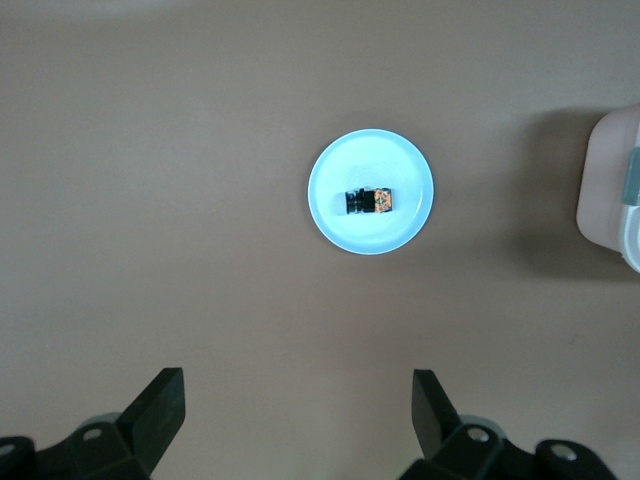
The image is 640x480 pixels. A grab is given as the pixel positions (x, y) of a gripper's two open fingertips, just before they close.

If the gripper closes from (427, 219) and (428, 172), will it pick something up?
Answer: No

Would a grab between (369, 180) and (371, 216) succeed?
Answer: Yes

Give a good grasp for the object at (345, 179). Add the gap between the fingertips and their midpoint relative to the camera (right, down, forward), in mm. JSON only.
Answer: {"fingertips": [[382, 220], [385, 178]], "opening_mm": 63, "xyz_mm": [92, -67, 589]}

